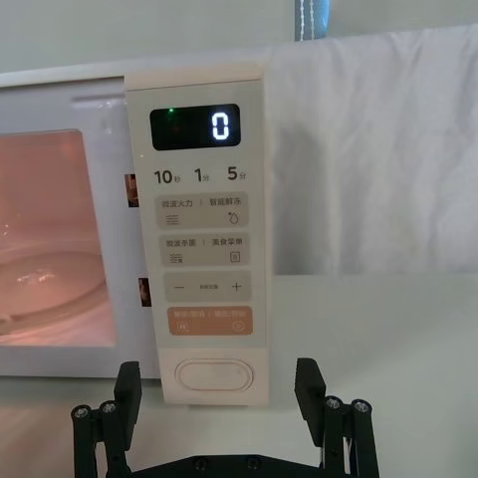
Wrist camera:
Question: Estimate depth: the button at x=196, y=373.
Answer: By my estimate, the button at x=196, y=373 is 289 mm from the camera.

